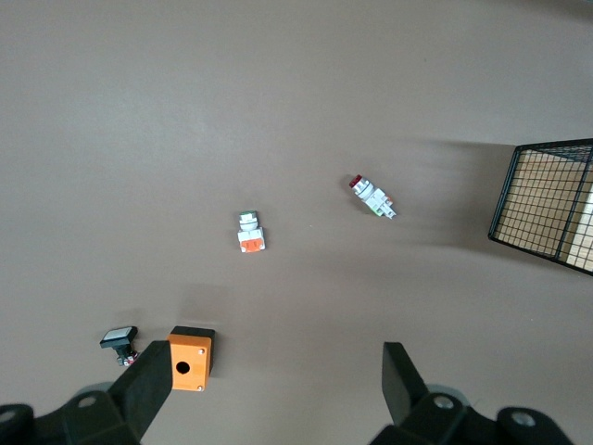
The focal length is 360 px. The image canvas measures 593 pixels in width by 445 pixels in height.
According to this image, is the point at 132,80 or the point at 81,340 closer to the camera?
the point at 132,80

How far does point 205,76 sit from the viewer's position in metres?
0.550

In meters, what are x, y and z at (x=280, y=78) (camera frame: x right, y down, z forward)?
(-0.030, -0.229, 0.553)

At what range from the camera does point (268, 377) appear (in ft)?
2.086

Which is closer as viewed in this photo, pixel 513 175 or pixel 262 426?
pixel 513 175

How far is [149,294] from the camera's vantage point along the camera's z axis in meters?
0.606

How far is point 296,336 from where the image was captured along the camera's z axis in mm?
624

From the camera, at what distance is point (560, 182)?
0.475 metres

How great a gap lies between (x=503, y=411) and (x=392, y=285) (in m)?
0.525

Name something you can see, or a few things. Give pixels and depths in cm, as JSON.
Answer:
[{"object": "red button", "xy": [372, 197], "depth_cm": 55.0}, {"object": "wooden floor", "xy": [547, 208], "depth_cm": 48.6}, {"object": "squat orange-topped white block", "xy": [249, 235], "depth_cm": 56.5}]

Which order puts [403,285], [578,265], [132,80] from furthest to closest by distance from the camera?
[403,285]
[132,80]
[578,265]

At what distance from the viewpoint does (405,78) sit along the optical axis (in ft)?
1.828

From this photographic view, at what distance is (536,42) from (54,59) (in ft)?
2.434

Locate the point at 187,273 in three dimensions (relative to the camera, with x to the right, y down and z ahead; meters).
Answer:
(-0.187, 0.079, 0.601)

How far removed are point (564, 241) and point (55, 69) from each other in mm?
757

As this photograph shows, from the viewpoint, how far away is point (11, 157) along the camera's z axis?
0.562 metres

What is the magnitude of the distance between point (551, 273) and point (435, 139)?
31.3 cm

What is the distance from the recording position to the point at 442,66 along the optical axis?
555mm
